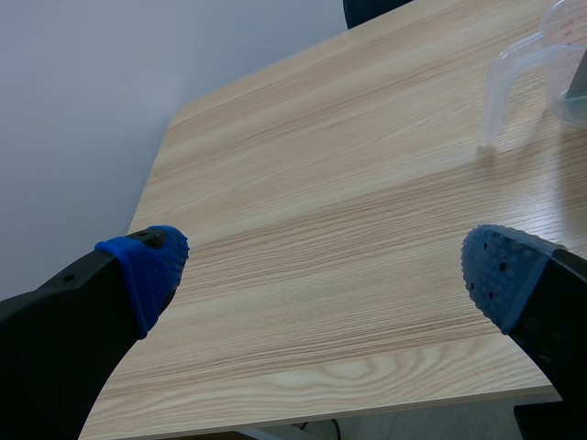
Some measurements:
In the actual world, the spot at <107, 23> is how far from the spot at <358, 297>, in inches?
24.1 inches
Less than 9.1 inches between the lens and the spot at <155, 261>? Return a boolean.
true
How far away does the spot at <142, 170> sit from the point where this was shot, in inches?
27.2 inches
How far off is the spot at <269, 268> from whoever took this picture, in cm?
35.9 centimetres
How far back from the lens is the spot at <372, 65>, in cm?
50.3 centimetres
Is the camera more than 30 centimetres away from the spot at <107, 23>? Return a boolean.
true
